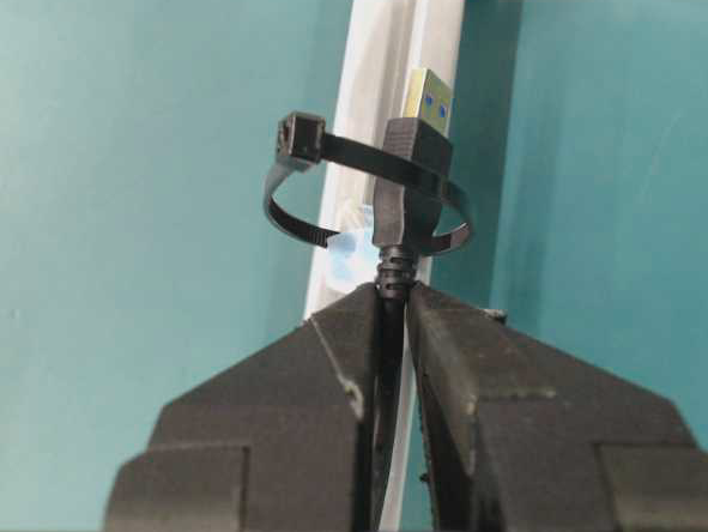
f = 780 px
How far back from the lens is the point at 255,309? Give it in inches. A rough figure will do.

9 in

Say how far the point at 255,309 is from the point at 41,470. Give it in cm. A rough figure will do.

7 cm

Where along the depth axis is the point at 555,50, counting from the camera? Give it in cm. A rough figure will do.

24 cm

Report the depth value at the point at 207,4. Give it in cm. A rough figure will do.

24 cm

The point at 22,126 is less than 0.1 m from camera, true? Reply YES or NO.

NO

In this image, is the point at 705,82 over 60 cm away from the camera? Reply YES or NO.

NO

